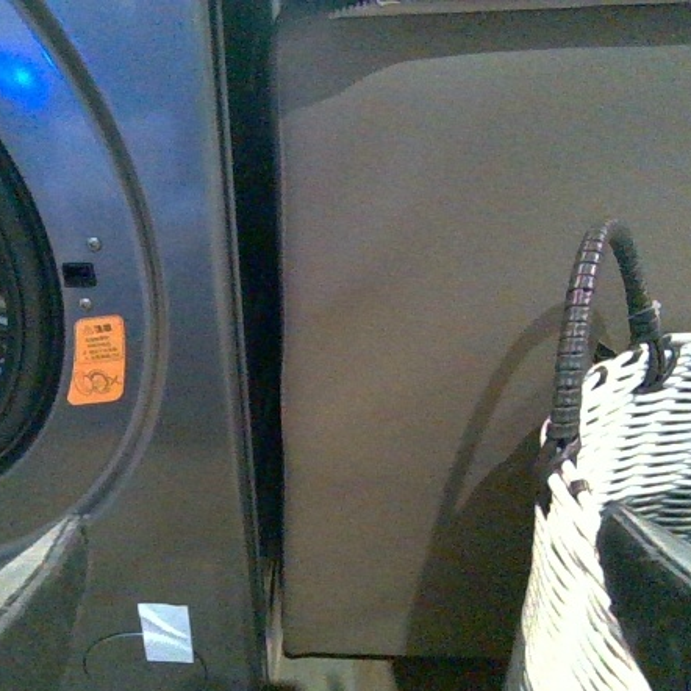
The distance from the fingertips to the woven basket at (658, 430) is 14 inches.
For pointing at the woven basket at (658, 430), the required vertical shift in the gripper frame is down.
